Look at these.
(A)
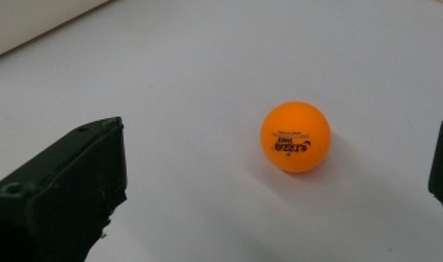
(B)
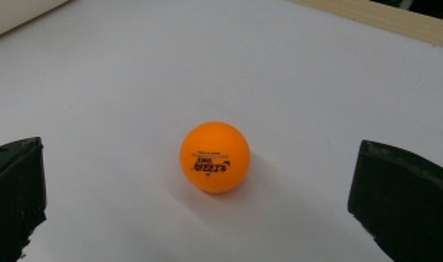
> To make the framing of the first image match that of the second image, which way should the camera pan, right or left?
Right.
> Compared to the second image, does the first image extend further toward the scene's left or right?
Left.
